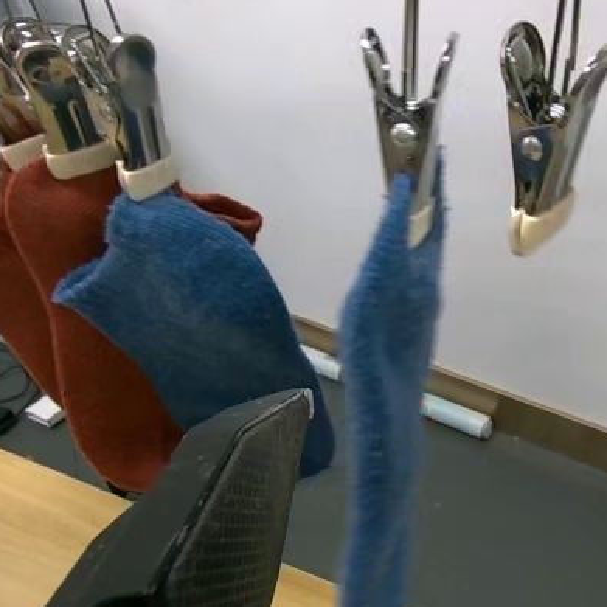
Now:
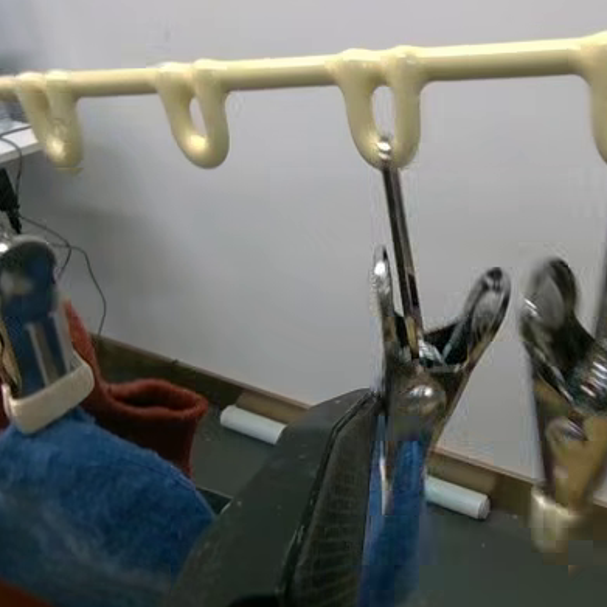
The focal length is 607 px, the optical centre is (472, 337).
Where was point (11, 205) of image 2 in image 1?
hidden
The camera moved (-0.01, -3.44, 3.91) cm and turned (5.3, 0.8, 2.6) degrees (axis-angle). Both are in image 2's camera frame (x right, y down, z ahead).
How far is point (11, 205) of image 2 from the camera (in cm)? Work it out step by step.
Match in image 1: hidden, so can't triangulate
Estimated depth ≈ 88.8 cm
